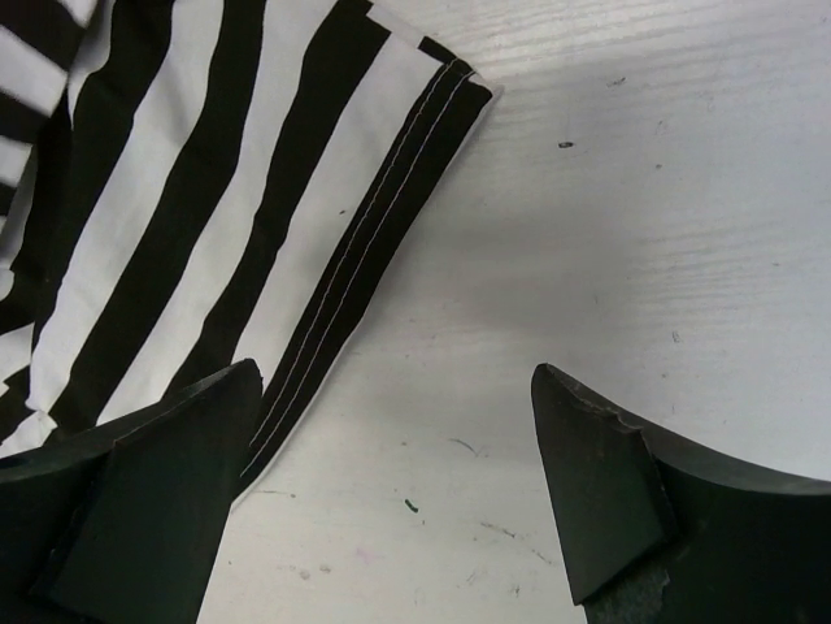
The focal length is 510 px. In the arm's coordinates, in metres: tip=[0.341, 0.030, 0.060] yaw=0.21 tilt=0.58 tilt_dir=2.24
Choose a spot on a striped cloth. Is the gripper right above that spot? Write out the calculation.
Striped cloth: pixel (238, 159)
Spot straight below the gripper: (435, 319)
Offset right in the image ≈ -0.075 m
Offset up in the image ≈ 0.057 m
Image right, in the arm's axes = (cos(yaw), sin(yaw)) = (cos(0.21), sin(0.21)) = (0.978, 0.208)
Image up, in the arm's axes = (-sin(yaw), cos(yaw)) = (-0.208, 0.978)
Move = offset right * image right + offset up * image up = -0.075 * (0.978, 0.208) + 0.057 * (-0.208, 0.978) = (-0.085, 0.040) m
New position = tip + move = (0.341, 0.030) + (-0.085, 0.040) = (0.256, 0.070) m
Length of the move = sqrt((-0.085)^2 + 0.040^2) = 0.094 m
Lined up (within 0.02 m)? 0.094 >= 0.02, so no
